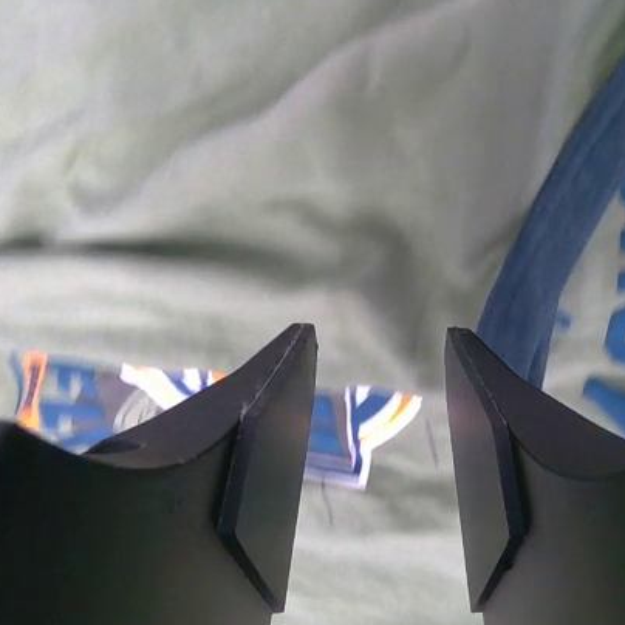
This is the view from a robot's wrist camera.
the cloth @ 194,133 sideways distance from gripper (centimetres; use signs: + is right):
-5.7
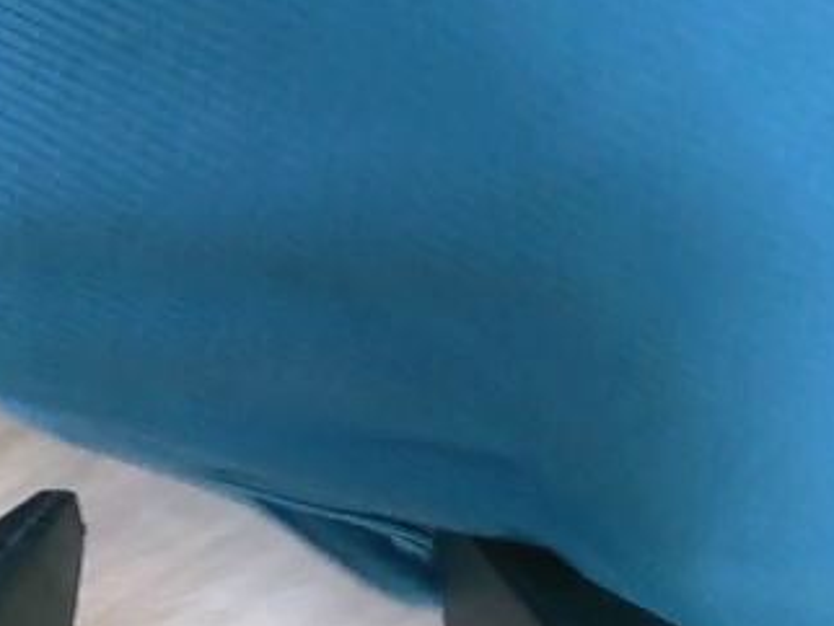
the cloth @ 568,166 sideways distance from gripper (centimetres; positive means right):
3.7
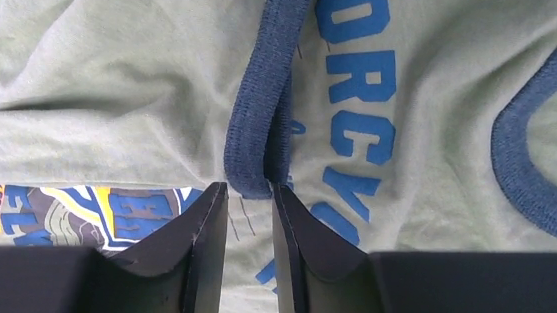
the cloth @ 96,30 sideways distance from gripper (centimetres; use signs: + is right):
-6.9
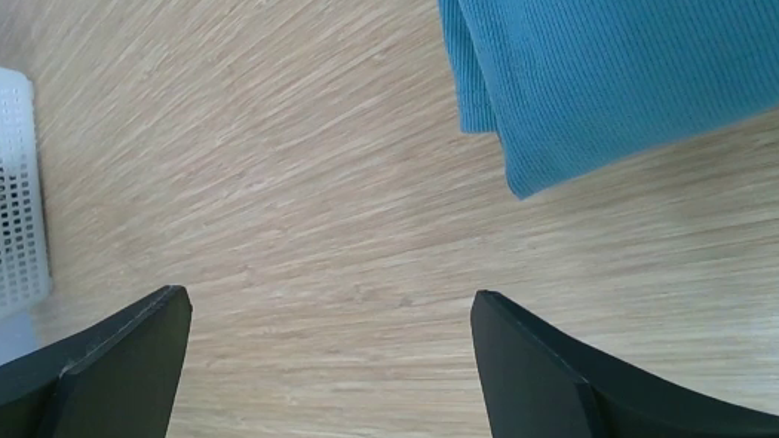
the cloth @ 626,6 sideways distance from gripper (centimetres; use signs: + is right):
8.7
